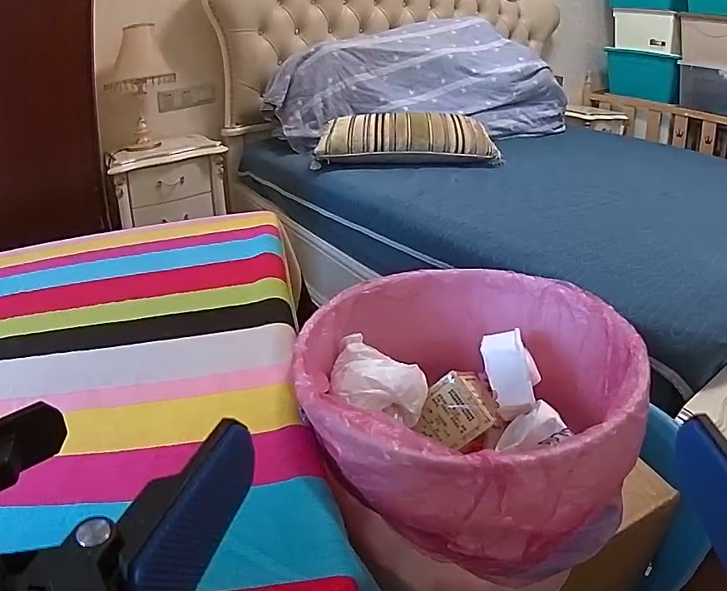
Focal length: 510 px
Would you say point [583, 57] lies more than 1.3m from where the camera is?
Yes
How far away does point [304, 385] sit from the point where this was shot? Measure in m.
Somewhere near 0.298m.
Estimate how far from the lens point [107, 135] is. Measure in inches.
About 73.6in.
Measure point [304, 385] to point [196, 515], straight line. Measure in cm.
Close to 20.8cm.
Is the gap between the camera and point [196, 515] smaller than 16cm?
Yes
